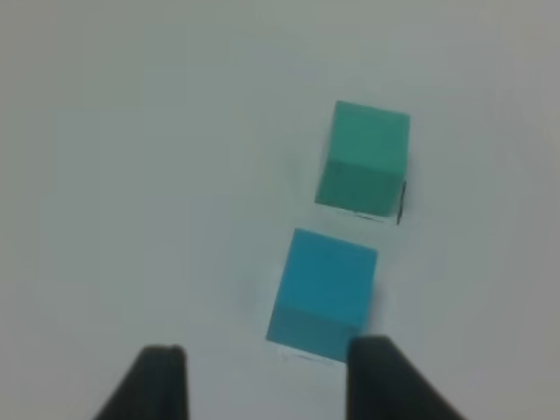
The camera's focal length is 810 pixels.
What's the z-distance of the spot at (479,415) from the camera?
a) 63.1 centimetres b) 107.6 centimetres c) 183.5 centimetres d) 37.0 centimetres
d) 37.0 centimetres

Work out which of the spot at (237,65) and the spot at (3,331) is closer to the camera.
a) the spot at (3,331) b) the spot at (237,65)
a) the spot at (3,331)

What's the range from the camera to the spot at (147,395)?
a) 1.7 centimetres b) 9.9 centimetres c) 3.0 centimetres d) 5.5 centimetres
b) 9.9 centimetres

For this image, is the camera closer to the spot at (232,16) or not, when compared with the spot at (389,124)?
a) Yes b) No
b) No

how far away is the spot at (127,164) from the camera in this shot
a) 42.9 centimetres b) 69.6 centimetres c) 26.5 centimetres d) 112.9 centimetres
a) 42.9 centimetres

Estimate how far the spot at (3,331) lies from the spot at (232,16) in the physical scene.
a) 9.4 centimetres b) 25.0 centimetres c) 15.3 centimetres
b) 25.0 centimetres

